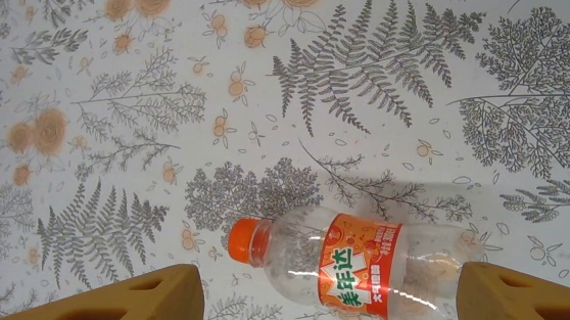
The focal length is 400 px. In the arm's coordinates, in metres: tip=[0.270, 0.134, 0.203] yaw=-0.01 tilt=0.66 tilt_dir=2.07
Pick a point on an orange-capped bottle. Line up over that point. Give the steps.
Orange-capped bottle: at (391, 271)
Spot straight below the gripper: (428, 215)
Error right in the picture ≈ -0.013 m
Error up in the picture ≈ -0.026 m
Picture right, in the arm's axes = (cos(yaw), sin(yaw)) = (cos(-0.01), sin(-0.01)) = (1.000, -0.010)
Picture up, in the arm's axes = (-sin(yaw), cos(yaw)) = (0.010, 1.000)
Move = error right × picture right + error up × picture up = -0.013 × (1.000, -0.010) + (-0.026) × (0.010, 1.000) = (-0.013, -0.026) m
Goal = tip + move = (0.270, 0.134) + (-0.013, -0.026) = (0.257, 0.108) m
Distance to move = √((-0.013)² + (-0.026)²) = 0.029 m
Lined up before moving (within 0.02 m)? 0.029 ≥ 0.02, so no
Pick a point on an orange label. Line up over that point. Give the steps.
Orange label: at (360, 245)
Spot straight below the gripper: (428, 215)
Error right in the picture ≈ -0.031 m
Error up in the picture ≈ -0.013 m
Picture right, in the arm's axes = (cos(yaw), sin(yaw)) = (cos(-0.01), sin(-0.01)) = (1.000, -0.010)
Picture up, in the arm's axes = (-sin(yaw), cos(yaw)) = (0.010, 1.000)
Move = error right × picture right + error up × picture up = -0.031 × (1.000, -0.010) + (-0.013) × (0.010, 1.000) = (-0.031, -0.013) m
Goal = tip + move = (0.270, 0.134) + (-0.031, -0.013) = (0.239, 0.121) m
Distance to move = √((-0.031)² + (-0.013)²) = 0.034 m
Lined up before moving (within 0.02 m)? 0.034 ≥ 0.02, so no
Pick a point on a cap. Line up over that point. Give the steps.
Cap: at (241, 234)
Spot straight below the gripper: (428, 215)
Error right in the picture ≈ -0.116 m
Error up in the picture ≈ -0.012 m
Picture right, in the arm's axes = (cos(yaw), sin(yaw)) = (cos(-0.01), sin(-0.01)) = (1.000, -0.010)
Picture up, in the arm's axes = (-sin(yaw), cos(yaw)) = (0.010, 1.000)
Move = error right × picture right + error up × picture up = -0.116 × (1.000, -0.010) + (-0.012) × (0.010, 1.000) = (-0.116, -0.011) m
Goal = tip + move = (0.270, 0.134) + (-0.116, -0.011) = (0.154, 0.123) m
Distance to move = √((-0.116)² + (-0.011)²) = 0.117 m
Lined up before moving (within 0.02 m)? 0.117 ≥ 0.02, so no
